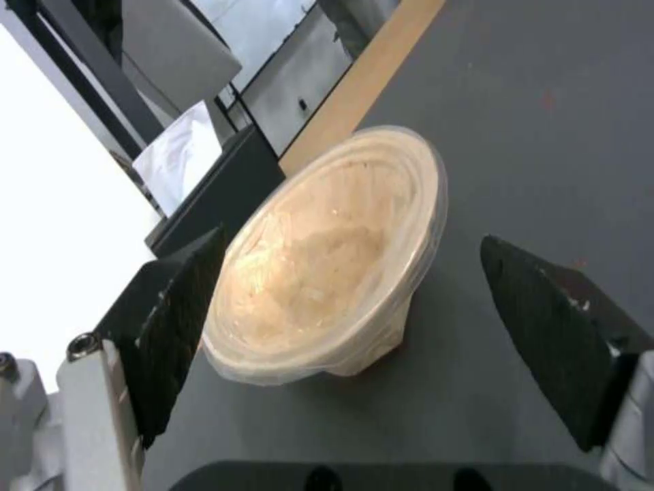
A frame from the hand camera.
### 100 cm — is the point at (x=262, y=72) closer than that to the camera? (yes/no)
No

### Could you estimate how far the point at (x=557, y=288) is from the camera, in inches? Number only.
3.4

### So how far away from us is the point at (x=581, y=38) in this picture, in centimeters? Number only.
25.9

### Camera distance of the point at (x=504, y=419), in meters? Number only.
0.146

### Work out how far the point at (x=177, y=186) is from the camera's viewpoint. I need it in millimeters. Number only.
489

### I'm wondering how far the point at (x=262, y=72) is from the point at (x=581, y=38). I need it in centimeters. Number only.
294.0

